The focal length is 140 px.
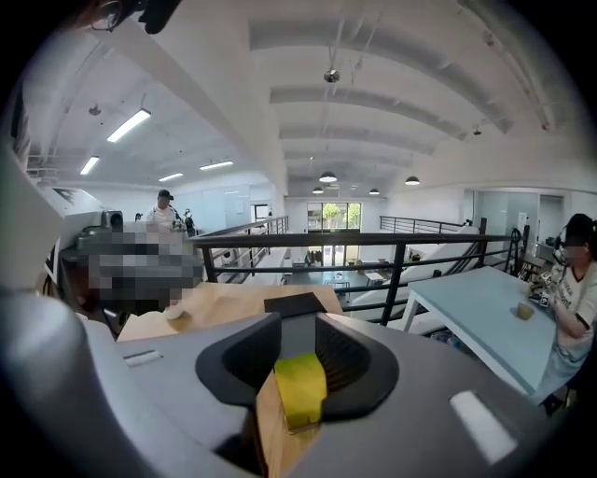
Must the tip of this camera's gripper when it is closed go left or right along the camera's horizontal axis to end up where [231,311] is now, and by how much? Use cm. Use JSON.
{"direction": "left", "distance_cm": 28.0}

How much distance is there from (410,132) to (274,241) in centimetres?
529.2

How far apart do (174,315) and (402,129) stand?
5.687m

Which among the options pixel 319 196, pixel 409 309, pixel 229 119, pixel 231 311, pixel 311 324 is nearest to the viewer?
pixel 311 324

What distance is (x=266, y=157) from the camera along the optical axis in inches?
110.23

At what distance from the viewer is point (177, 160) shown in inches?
157.49

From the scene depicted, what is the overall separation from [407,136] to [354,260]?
7217mm

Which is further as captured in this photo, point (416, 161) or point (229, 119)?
point (416, 161)

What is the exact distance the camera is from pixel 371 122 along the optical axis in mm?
2955

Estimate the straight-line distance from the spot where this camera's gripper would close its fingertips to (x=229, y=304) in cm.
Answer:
61.8

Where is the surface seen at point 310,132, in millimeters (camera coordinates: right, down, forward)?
(366, -3291, 3605)

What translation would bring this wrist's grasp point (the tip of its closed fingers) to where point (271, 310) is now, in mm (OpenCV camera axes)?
(-84, 188, 356)

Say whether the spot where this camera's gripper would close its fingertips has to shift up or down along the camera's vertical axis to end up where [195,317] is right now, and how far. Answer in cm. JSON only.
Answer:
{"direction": "down", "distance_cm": 26.9}

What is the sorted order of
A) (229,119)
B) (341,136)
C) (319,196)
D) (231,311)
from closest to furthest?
(231,311)
(229,119)
(341,136)
(319,196)

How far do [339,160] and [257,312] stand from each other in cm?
593.5

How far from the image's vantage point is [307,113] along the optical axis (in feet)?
9.262

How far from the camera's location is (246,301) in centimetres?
62.3

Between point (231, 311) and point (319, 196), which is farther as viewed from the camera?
point (319, 196)

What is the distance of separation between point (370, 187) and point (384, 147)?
9.115 feet

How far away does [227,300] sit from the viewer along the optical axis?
620 mm

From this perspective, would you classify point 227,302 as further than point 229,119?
No

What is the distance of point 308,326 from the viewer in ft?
1.340

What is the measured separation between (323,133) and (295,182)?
11.415 feet

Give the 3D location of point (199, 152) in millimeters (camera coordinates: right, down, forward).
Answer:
(-3522, -3178, 3928)

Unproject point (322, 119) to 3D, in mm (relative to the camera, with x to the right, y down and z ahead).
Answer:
(648, -3272, 3036)

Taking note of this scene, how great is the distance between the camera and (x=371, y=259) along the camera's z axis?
28.234 ft

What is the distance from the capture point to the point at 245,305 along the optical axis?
58.6 centimetres
